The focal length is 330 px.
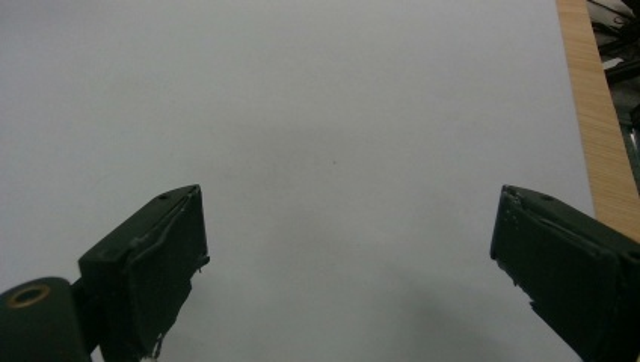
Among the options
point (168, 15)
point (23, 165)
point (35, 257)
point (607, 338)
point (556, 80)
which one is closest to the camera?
point (607, 338)

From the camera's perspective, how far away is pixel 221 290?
11.9 cm

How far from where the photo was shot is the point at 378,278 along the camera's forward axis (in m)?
0.124

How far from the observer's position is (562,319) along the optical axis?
70 millimetres

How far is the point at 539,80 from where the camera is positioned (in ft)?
0.623

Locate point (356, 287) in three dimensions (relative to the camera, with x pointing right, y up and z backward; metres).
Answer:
(0.014, -0.040, -0.122)

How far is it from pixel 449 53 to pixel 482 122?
5.7 centimetres

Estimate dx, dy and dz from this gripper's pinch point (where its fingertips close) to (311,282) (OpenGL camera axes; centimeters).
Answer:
(-1.2, -3.1, -0.9)

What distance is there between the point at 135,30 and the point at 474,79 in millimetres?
207

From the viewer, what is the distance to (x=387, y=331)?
114 millimetres

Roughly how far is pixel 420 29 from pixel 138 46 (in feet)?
0.576

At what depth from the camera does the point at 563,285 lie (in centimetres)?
6.9

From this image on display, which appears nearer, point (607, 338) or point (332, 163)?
point (607, 338)

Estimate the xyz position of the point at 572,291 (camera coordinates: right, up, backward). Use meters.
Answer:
(0.052, -0.023, -0.067)

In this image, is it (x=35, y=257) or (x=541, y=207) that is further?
(x=35, y=257)

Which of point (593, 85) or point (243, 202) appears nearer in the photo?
point (243, 202)

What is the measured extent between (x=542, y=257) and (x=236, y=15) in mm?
216

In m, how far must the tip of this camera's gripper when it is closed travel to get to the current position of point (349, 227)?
0.026

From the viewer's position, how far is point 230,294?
0.118m

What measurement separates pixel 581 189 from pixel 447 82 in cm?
8.5

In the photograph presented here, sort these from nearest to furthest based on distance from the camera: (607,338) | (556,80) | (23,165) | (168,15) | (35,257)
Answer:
(607,338)
(35,257)
(23,165)
(556,80)
(168,15)

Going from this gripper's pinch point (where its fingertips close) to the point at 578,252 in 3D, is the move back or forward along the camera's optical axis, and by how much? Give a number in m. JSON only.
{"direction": "back", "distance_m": 0.048}

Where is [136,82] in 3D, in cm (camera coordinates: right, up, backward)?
(-9.9, 5.3, -17.6)

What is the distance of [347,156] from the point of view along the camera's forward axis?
154 millimetres

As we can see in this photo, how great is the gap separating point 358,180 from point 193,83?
10.4 centimetres

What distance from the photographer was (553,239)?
71 millimetres

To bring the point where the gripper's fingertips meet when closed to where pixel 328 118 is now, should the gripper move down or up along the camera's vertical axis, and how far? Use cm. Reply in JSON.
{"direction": "up", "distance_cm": 3.8}
